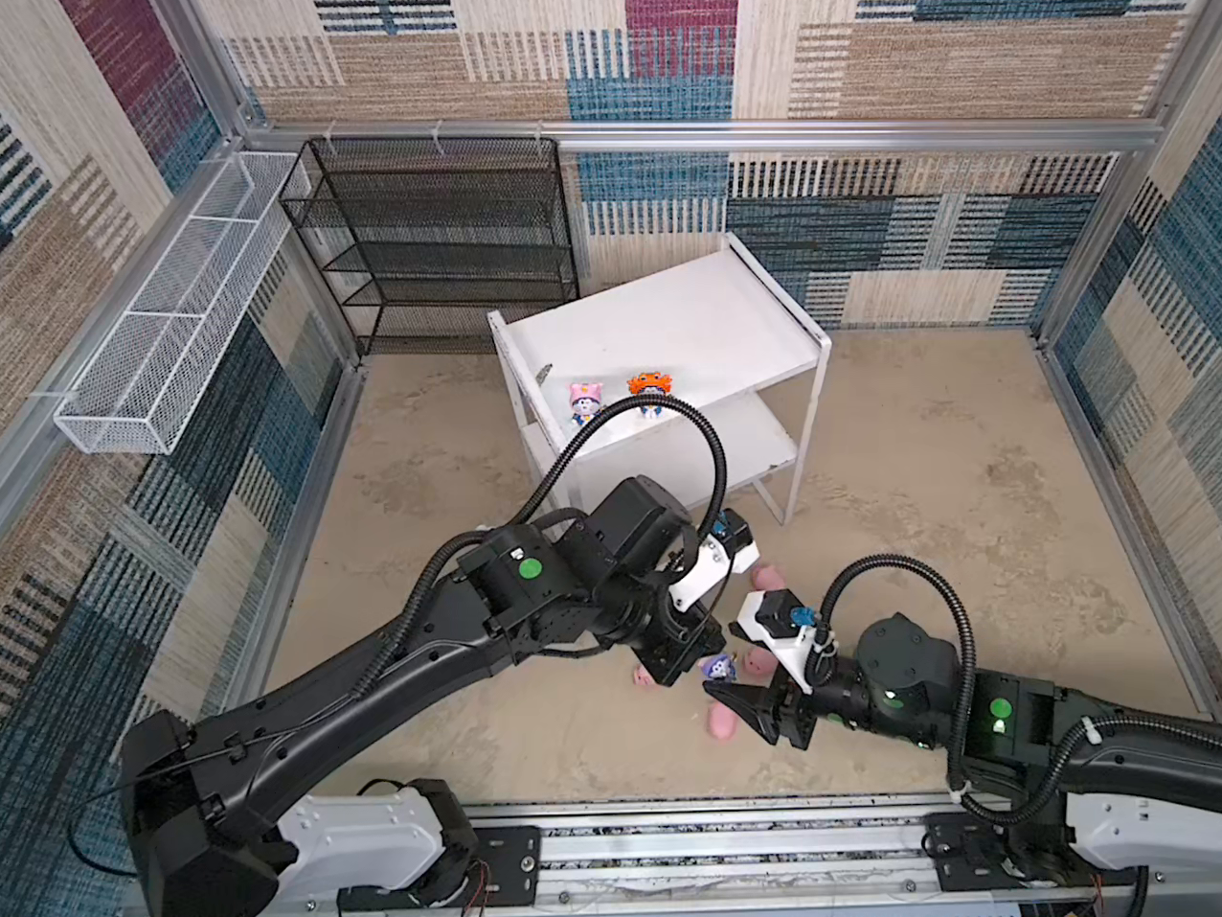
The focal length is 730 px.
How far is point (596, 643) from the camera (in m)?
0.603
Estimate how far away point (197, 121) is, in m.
0.891
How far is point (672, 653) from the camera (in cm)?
59.9
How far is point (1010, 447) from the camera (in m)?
1.090
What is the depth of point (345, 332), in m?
1.232
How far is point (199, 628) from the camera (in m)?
0.869
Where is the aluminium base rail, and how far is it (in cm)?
(654, 883), 74.1 cm
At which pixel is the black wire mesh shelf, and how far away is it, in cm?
(420, 241), 112.0 cm
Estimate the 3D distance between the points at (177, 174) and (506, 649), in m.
0.740
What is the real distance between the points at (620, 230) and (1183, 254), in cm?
76.7
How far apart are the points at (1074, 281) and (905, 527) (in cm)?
52.6
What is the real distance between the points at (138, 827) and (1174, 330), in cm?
116.8
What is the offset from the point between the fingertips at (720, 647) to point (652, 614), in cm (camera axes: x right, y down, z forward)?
-6.2, -6.0, -10.2
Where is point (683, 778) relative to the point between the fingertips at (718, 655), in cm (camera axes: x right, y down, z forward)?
-3.3, 17.1, 10.2
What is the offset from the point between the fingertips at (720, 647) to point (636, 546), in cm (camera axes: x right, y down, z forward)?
-7.3, -12.3, -14.6
